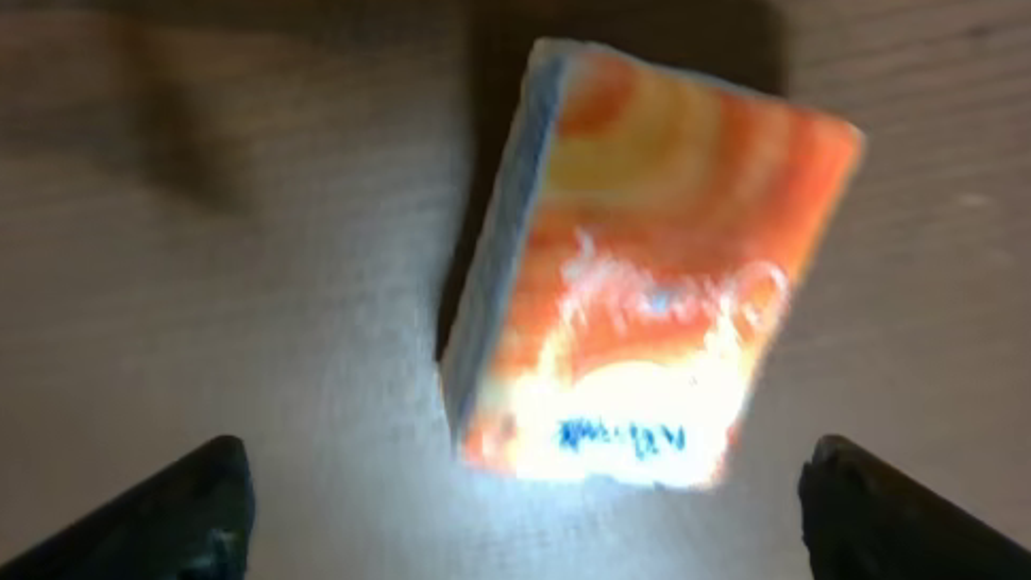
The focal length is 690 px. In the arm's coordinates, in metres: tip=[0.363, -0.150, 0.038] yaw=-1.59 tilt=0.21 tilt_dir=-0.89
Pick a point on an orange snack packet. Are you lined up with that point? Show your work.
Orange snack packet: at (674, 177)
Going straight down, the gripper lands at: (500, 414)
Offset right in the image ≈ 0.025 m
Offset up in the image ≈ 0.038 m
Image right, in the arm's axes = (cos(yaw), sin(yaw)) = (cos(-1.59), sin(-1.59)) = (-0.019, -1.000)
Image up, in the arm's axes = (-sin(yaw), cos(yaw)) = (1.000, -0.019)
Move = offset right * image right + offset up * image up = 0.025 * (-0.019, -1.000) + 0.038 * (1.000, -0.019) = (0.038, -0.026) m
Target = tip + move = (0.363, -0.150) + (0.038, -0.026) = (0.401, -0.176) m
Distance to move = sqrt(0.038^2 + (-0.026)^2) = 0.046 m
Lined up (within 0.02 m)? 0.046 >= 0.02, so no
